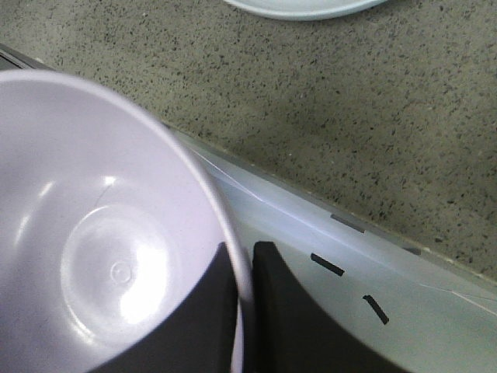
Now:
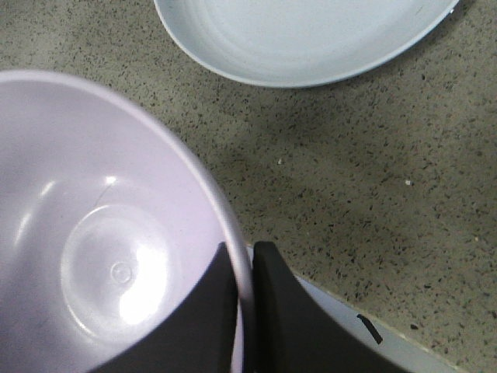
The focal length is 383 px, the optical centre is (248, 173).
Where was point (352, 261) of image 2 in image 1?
[376, 184]
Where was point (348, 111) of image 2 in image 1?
[368, 44]
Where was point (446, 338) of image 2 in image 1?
[470, 248]
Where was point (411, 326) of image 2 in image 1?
[436, 240]
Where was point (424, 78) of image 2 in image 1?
[442, 9]
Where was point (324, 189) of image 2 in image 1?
[347, 118]
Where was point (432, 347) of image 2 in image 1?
[457, 258]
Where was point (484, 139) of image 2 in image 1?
out of view
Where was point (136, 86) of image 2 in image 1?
[157, 34]
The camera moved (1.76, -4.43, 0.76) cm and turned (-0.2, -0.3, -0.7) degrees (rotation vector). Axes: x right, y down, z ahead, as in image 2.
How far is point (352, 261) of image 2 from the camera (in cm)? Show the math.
Same point in image 1: (376, 184)
Lens distortion: small
Corrected for the turn = (376, 184) rotated by (0.2, 0.3, 0.7) degrees = (378, 184)
Disparity in y = 184 - 261 = -77 px
Pixels from centre = 184 - 173 = 11 px
Depth = (focal length * move down - pixels from centre * move ahead) / disparity = (383 * (-4.43) - 11 * 0.76) / (-77) = (-1696.69 - 8.36) / (-77) = -1705.05 / (-77) = 22.1 cm
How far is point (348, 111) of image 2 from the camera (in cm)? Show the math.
Same point in image 1: (368, 44)
Lens distortion: small
Corrected for the turn = (368, 44) rotated by (0.2, 0.3, 0.7) degrees = (372, 44)
Disparity in y = 44 - 111 = -67 px
Pixels from centre = 44 - 173 = -129 px
Depth = (focal length * move down - pixels from centre * move ahead) / disparity = (383 * (-4.43) - (-129) * 0.76) / (-67) = (-1696.69 - (-98.04)) / (-67) = -1598.65 / (-67) = 23.9 cm
